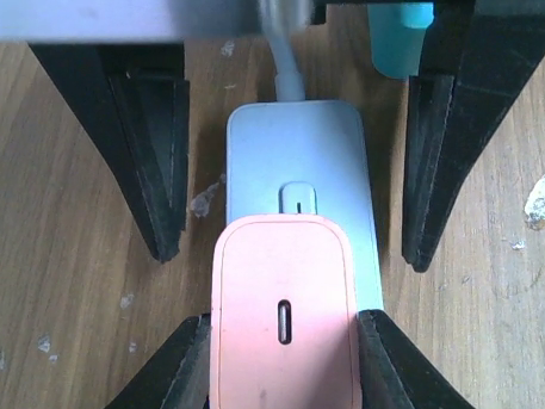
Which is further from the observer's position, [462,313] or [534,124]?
[534,124]

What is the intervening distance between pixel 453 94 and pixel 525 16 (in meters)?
0.021

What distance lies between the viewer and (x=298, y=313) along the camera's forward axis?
0.292ft

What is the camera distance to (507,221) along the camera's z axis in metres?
0.164

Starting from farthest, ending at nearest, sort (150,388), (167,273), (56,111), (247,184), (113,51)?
1. (56,111)
2. (167,273)
3. (247,184)
4. (113,51)
5. (150,388)

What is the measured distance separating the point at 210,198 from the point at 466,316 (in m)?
0.097

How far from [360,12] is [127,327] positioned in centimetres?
15.4

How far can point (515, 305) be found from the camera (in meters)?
0.155

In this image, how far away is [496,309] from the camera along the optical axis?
0.155 meters

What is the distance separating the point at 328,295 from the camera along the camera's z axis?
90mm

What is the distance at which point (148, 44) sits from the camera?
12.6 cm

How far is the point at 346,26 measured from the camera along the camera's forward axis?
193mm

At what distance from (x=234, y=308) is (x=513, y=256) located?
115 mm

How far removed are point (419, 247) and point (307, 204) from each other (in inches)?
1.34

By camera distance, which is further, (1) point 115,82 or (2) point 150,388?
(1) point 115,82

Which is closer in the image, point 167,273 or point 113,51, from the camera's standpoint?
point 113,51

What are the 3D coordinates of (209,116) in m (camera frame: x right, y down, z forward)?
(-0.025, -0.034, 0.182)

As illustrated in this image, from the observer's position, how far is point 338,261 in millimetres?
92

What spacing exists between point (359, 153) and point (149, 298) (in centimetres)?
8.5

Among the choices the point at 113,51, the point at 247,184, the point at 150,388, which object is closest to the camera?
the point at 150,388

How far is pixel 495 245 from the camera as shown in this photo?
162mm

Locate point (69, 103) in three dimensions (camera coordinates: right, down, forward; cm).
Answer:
(-5.0, -2.5, 11.6)

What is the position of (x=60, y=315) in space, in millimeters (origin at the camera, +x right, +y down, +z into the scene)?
(-71, 37, 160)
